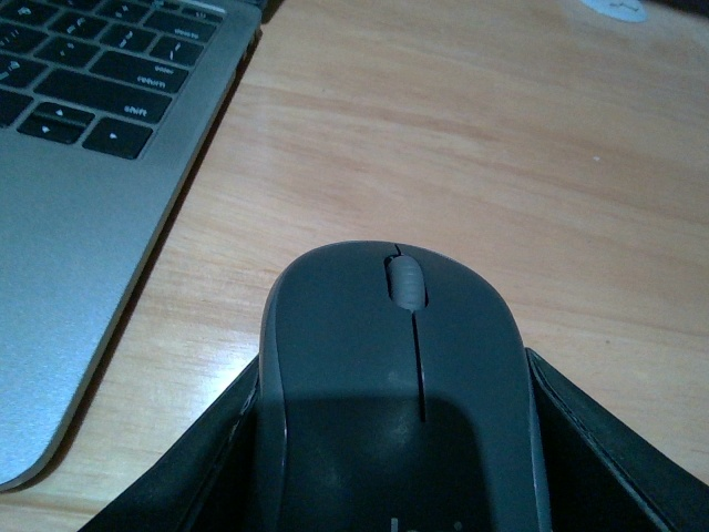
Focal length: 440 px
Prompt: the depth at pixel (x=579, y=407), in inches? Just the number.
Response: 3.1

Prompt: what's the real distance the mouse near (x=389, y=334) to pixel (x=145, y=375)
Give it in inches. Just the number.
Response: 2.6

Prompt: Distance of the mouse near (x=389, y=334) from the lens, in inches? Just the number.
Response: 3.3

